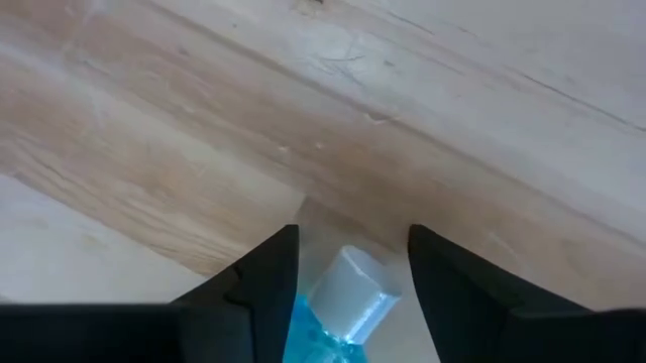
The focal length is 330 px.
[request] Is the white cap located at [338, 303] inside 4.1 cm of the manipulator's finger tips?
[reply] yes
